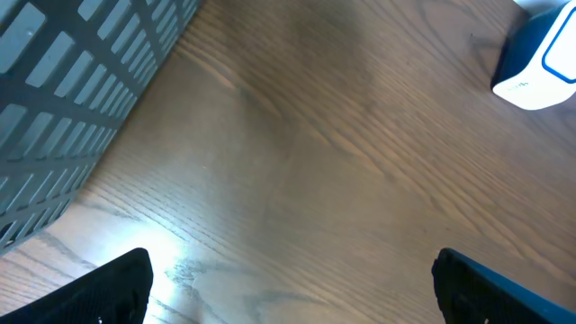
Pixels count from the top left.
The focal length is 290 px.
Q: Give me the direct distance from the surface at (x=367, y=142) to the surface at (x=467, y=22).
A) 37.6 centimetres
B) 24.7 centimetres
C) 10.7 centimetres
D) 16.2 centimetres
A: B)
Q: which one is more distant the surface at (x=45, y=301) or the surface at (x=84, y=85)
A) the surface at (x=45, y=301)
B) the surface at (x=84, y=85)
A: B)
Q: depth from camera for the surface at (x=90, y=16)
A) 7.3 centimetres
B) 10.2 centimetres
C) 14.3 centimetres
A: C)
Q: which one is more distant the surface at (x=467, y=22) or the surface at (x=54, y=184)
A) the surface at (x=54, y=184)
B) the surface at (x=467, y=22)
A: B)
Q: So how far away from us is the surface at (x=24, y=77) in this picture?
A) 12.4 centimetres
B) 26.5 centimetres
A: A)
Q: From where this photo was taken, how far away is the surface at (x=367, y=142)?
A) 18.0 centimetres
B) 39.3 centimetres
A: B)
